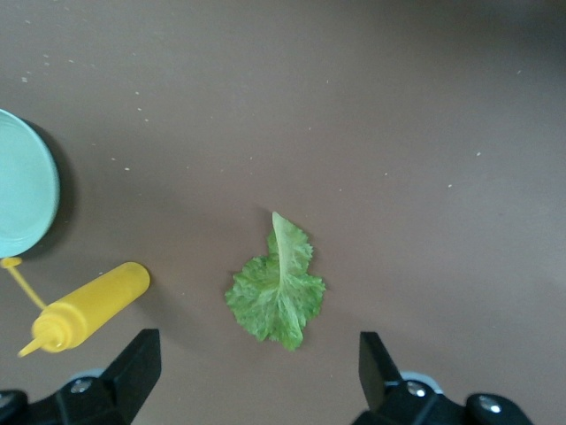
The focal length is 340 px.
To move the bottle at (75, 316) farther from the middle of the picture, which way would it have to go, right or left?
[a] left
[b] right

a

Moving rightward in the image from the leaf, is the gripper heading away from or toward the bottle at (75, 316)?
[a] toward
[b] away from

b

